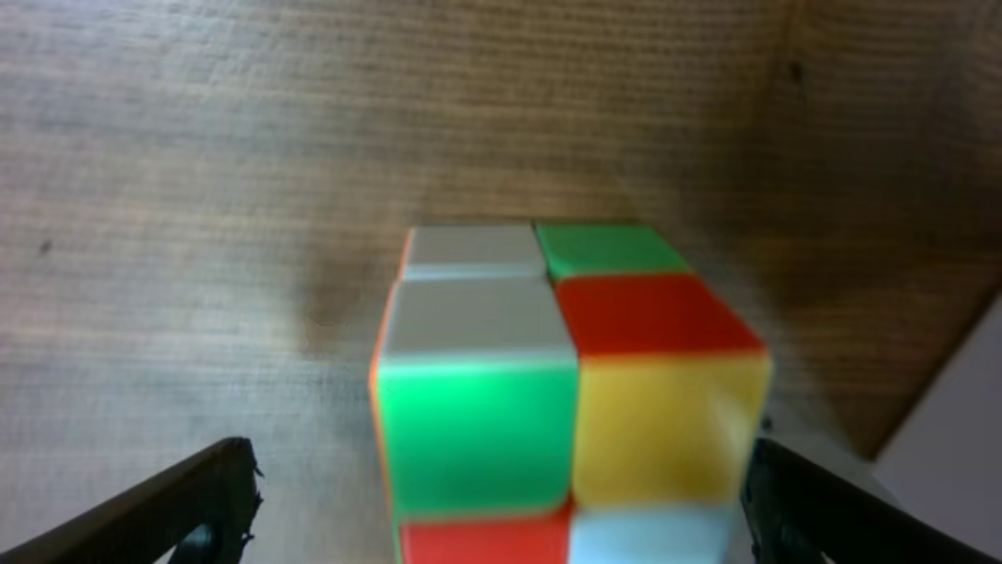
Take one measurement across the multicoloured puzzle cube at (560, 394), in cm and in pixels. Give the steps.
Real span ≈ 4.7 cm
Opposite edges: (371, 394), (764, 394)
Apparent span = 764 - 371 = 393 px
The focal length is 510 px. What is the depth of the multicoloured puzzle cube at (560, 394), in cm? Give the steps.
Distance = focal length · real span / apparent span = 510 · 4.7 / 393 = 6.1 cm
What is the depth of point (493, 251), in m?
0.089
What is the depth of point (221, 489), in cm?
8.4
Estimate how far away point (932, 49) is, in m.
0.094
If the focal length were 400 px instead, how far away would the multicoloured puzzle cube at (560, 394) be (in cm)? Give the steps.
Distance = focal length · real span / apparent span = 400 · 4.7 / 393 = 4.8 cm
